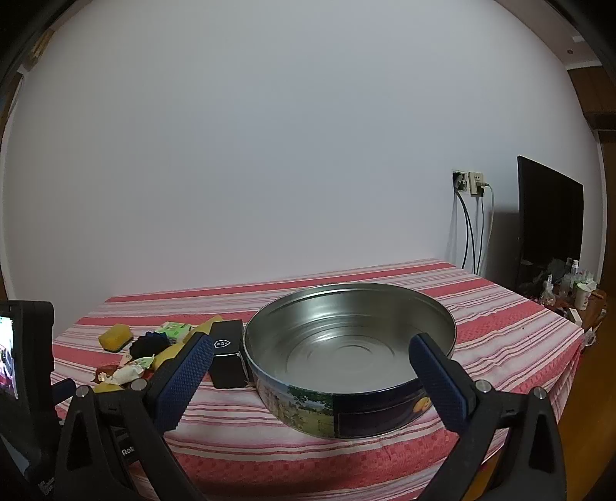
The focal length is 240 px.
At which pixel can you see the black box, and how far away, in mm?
(227,357), 244 mm

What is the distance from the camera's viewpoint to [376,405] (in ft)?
0.511

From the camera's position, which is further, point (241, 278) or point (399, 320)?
point (241, 278)

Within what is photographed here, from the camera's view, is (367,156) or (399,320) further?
(367,156)

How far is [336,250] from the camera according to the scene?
625mm

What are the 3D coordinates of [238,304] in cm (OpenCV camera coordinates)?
(-15.6, 9.6, 51.2)

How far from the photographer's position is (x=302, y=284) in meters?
0.596

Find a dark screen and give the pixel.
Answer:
[549, 224]

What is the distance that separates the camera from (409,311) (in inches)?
12.34

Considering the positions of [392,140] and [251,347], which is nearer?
[251,347]

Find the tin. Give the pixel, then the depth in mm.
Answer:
[347,405], 158 mm

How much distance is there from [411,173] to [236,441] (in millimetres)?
665

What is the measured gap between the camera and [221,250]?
0.624m

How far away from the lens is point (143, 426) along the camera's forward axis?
0.042 meters

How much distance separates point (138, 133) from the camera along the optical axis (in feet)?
1.696

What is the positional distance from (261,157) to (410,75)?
49.9 centimetres

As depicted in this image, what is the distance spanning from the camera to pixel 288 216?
1.966 ft

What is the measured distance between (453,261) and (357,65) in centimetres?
63.9

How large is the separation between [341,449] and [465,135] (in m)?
0.791

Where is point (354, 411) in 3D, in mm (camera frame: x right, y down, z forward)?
(36, 117, 159)
